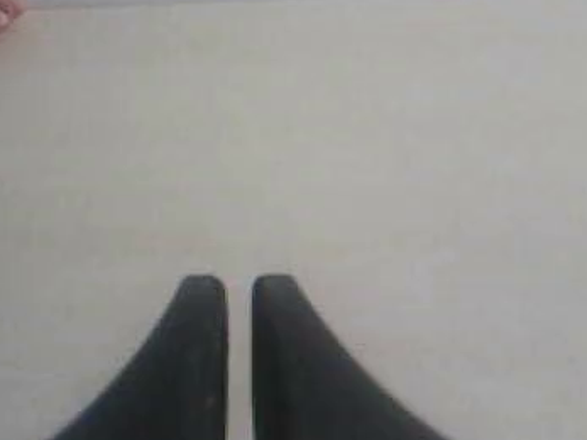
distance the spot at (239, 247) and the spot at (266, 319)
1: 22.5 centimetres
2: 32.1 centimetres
2: 32.1 centimetres
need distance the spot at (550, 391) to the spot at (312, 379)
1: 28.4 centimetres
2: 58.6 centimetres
1: 28.4 centimetres
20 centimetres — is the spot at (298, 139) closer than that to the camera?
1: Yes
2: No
2: No
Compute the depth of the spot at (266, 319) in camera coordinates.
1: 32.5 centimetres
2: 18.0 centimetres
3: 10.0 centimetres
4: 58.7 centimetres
3: 10.0 centimetres
